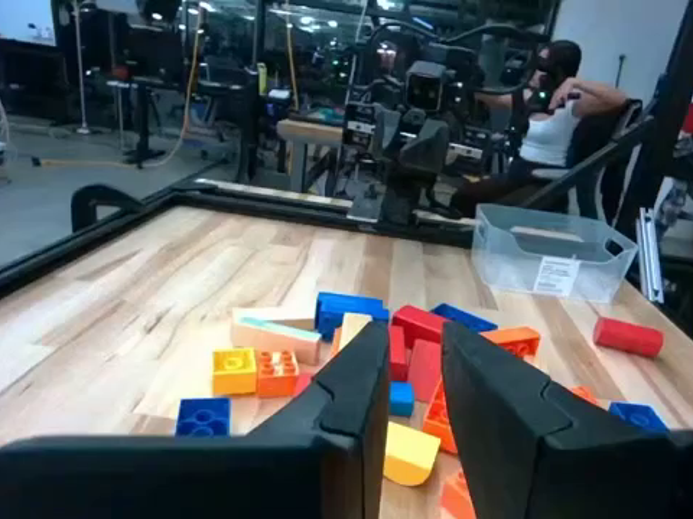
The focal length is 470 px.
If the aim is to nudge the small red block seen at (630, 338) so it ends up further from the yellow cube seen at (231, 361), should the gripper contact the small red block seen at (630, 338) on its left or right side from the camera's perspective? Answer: Left
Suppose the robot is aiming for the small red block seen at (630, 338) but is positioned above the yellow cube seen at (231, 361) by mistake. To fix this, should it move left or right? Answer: Right
